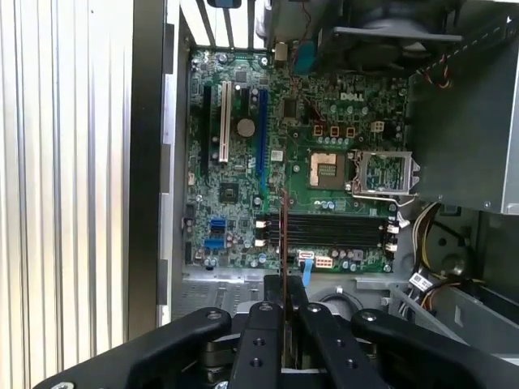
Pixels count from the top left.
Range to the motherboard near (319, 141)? 35.8 centimetres.
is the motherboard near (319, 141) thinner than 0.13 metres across No.
